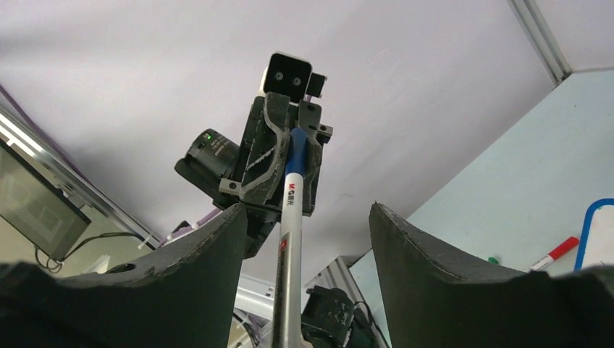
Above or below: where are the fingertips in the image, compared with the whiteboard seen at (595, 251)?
Above.
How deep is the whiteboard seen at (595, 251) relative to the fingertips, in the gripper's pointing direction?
About 39 millimetres.
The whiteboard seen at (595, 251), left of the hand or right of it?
Right.
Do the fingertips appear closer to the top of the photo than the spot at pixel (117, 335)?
Yes.
